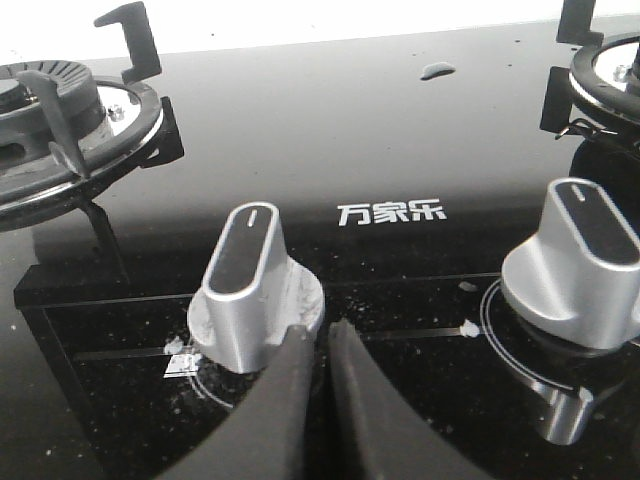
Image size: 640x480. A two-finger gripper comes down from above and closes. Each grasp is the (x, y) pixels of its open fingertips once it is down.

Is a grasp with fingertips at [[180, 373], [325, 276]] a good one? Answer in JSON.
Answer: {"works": true}

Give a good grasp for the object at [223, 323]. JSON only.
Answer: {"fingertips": [[170, 376], [327, 271]]}

